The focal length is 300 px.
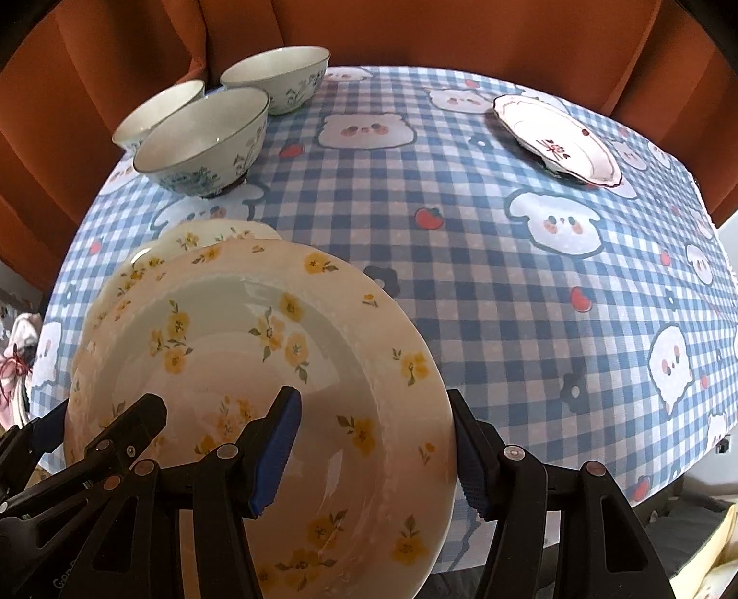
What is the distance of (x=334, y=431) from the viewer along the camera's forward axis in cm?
11.0

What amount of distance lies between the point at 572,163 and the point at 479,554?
0.397 metres

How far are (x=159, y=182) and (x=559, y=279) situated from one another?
0.323 m

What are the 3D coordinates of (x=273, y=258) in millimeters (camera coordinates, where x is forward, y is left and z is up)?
(126, 42, 19)

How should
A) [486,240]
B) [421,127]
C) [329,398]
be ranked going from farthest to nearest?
[421,127] > [486,240] > [329,398]

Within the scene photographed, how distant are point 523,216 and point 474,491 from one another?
0.765 ft

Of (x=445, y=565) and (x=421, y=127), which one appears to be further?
(x=421, y=127)

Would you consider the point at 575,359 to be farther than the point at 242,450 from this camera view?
Yes

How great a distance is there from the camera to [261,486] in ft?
0.205

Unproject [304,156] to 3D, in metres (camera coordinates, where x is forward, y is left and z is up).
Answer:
(0.258, 0.061, 0.139)

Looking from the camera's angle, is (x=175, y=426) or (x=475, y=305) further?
(x=475, y=305)

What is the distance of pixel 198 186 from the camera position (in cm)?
19.0

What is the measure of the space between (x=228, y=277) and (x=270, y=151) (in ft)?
0.670

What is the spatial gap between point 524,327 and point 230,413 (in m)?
0.190

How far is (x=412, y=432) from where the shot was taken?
0.090 metres

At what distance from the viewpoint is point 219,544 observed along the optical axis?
0.125 feet

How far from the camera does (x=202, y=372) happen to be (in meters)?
0.127

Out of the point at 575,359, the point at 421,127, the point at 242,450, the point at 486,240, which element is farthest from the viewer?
the point at 421,127

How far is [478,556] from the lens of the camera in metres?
0.122

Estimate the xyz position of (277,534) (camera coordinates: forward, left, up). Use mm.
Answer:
(94, 40, -102)

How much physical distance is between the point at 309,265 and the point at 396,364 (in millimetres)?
56

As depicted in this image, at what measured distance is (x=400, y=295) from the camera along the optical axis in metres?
0.195

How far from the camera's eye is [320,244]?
0.212 meters
